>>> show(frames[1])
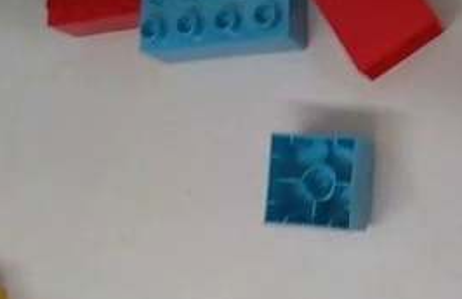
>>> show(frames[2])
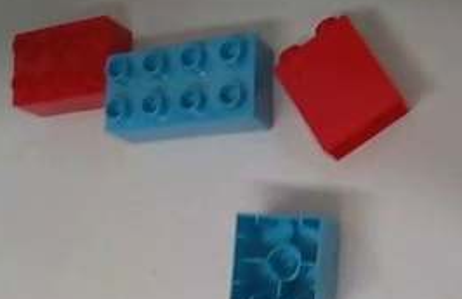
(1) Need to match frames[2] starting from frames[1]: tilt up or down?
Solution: Up.
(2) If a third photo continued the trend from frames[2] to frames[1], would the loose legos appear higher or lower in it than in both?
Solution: Higher.
